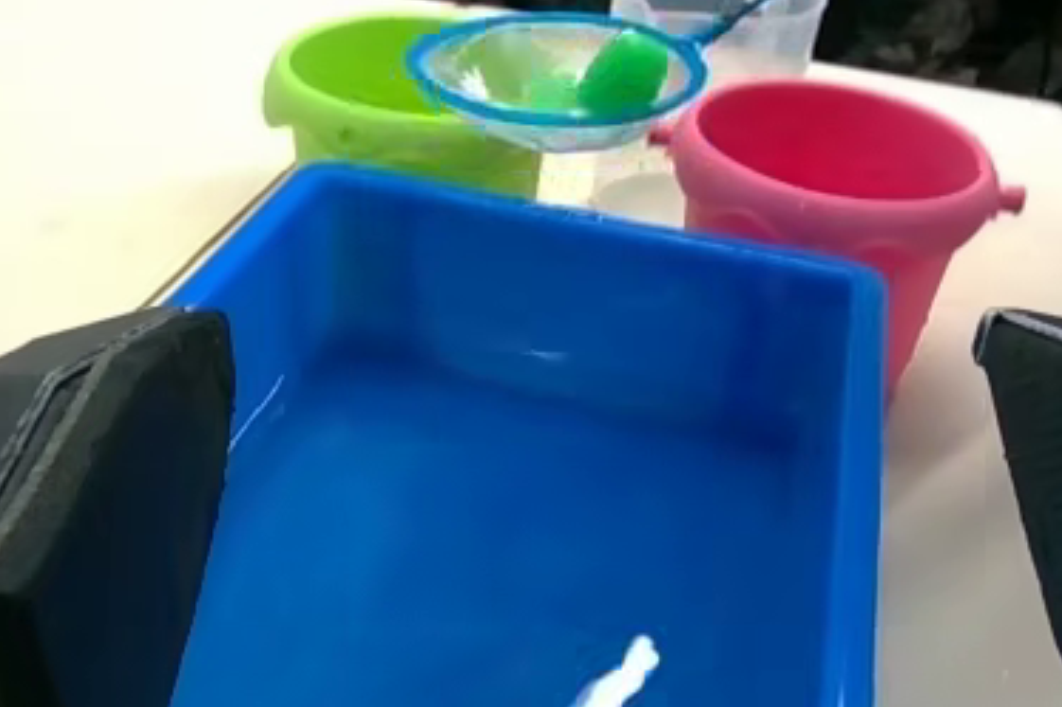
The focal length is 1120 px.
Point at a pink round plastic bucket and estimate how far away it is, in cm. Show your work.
Location: (844, 171)
Opposite edges: (717, 90), (943, 271)
Size in the image = √((943 − 717)² + (271 − 90)²) = 290 px
Real size ≈ 10.3 cm
Distance = focal length × real size / size in the image = 1120 × 10.3 / 290 = 39.8 cm
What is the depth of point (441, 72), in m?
0.359
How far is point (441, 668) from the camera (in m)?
0.280
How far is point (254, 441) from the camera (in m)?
0.346
